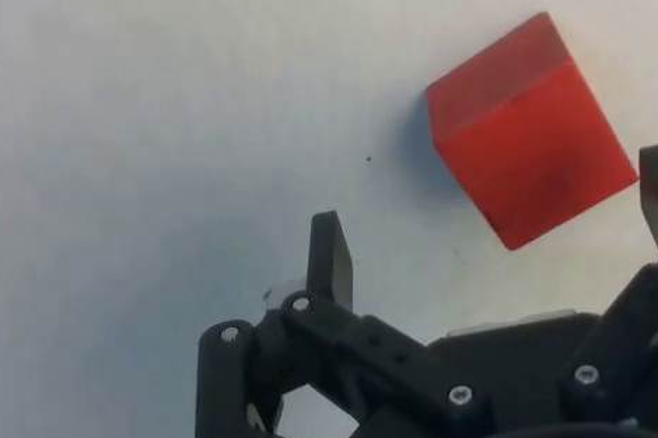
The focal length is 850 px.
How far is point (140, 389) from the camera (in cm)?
39.4
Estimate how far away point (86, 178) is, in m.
0.332
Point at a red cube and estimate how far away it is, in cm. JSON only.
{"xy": [525, 137], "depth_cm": 26.8}
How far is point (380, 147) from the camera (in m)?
0.324
